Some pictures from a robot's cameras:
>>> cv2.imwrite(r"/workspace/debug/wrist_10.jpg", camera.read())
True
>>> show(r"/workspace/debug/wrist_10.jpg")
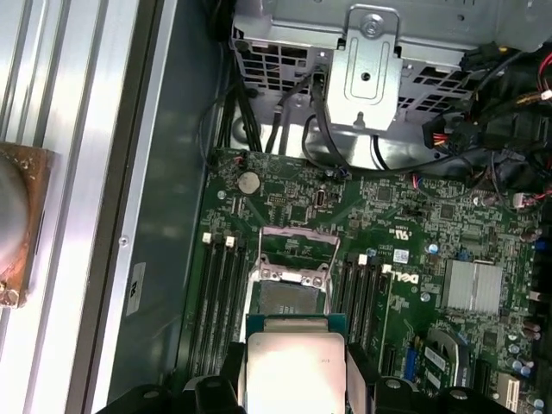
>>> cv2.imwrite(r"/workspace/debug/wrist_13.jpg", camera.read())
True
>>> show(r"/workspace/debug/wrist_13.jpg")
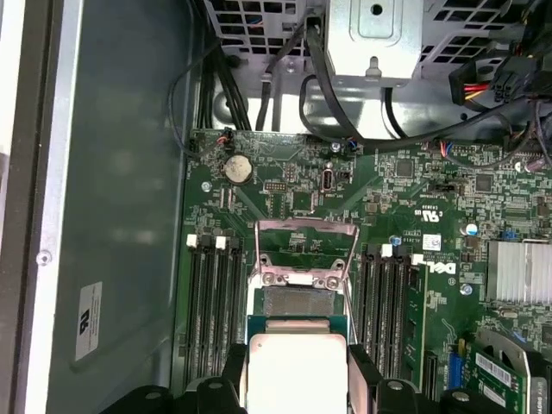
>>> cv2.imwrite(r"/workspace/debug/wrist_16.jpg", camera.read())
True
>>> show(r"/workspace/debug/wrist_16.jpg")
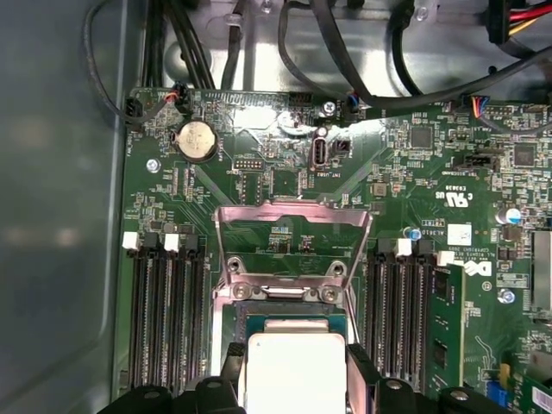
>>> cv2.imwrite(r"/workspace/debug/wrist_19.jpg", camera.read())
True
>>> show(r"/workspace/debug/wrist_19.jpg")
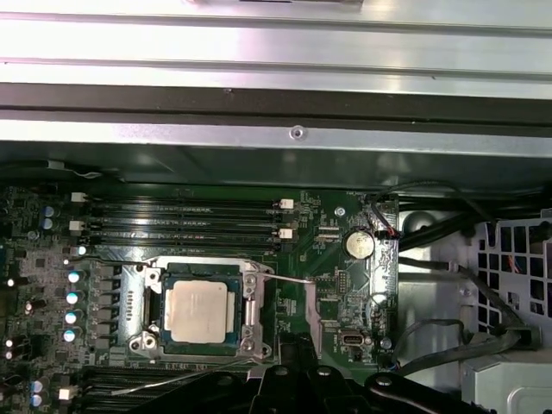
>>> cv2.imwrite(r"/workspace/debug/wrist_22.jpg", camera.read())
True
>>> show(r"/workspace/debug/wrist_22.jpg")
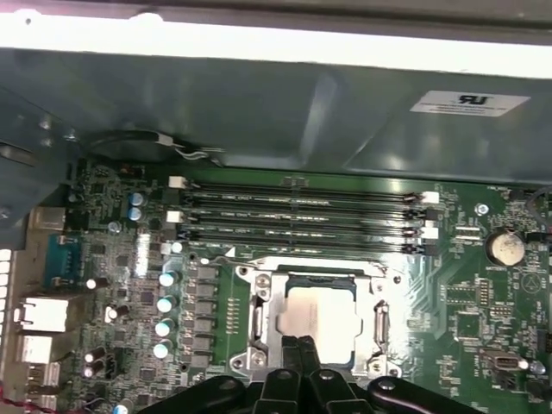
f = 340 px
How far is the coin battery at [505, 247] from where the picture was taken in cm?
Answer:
20.6
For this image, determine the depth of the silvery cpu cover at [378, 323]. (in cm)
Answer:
20.1
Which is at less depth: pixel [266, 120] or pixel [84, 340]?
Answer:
pixel [266, 120]
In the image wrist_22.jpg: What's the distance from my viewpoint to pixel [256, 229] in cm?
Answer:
21.1
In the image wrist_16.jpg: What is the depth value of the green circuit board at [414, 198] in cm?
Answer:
18.6
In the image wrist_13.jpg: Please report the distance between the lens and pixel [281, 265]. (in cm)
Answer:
25.2
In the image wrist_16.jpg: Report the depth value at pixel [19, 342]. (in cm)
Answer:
11.6
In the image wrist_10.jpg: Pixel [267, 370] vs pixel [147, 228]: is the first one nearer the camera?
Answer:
Yes.
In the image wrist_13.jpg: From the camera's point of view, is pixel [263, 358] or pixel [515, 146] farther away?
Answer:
pixel [515, 146]
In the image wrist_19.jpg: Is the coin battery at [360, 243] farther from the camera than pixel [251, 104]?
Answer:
Yes.
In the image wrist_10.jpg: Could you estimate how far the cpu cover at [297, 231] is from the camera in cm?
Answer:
25.4
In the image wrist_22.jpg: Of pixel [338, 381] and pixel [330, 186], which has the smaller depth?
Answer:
pixel [338, 381]
